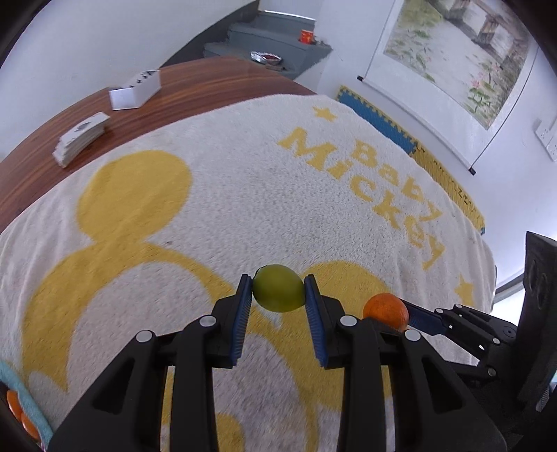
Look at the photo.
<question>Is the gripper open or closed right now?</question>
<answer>The gripper is closed around a small round object.</answer>
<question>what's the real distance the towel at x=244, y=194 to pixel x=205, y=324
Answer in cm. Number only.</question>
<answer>16.9</answer>
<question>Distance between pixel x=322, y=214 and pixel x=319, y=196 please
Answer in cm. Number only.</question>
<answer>2.6</answer>
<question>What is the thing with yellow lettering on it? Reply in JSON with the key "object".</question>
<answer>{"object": "towel"}</answer>
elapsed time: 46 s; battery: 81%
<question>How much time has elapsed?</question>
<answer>46 s</answer>
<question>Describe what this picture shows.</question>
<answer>A black robot gripper holds a small round green fruit over a white towel with yellow Baby Mickey lettering, with a small orange fruit lying nearby.</answer>
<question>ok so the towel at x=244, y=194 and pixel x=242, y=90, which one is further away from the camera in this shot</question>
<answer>pixel x=242, y=90</answer>
